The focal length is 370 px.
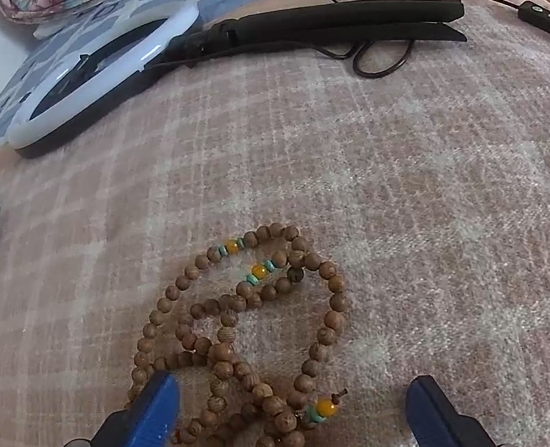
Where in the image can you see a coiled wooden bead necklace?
[243, 365]

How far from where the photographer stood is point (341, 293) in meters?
0.134

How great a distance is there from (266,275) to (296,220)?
31mm

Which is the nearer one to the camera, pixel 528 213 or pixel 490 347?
pixel 490 347

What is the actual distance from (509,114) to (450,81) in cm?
4.2

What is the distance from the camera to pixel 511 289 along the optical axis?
0.117 meters

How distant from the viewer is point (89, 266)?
0.195m

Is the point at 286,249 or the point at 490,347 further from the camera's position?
the point at 286,249

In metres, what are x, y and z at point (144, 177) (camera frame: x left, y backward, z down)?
(0.081, -0.221, -0.031)

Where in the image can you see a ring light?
(93,89)

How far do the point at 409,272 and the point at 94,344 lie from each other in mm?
152

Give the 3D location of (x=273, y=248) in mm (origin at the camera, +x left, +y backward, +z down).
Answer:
(1, -160, 11)

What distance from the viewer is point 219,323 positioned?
0.487 feet

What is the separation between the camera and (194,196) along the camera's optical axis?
19.6cm

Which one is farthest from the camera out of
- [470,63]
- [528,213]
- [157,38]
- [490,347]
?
[157,38]

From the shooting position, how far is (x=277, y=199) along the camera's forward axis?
0.176m

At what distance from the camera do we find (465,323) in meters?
0.116

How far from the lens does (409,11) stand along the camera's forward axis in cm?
20.8

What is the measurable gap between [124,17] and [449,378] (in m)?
0.703
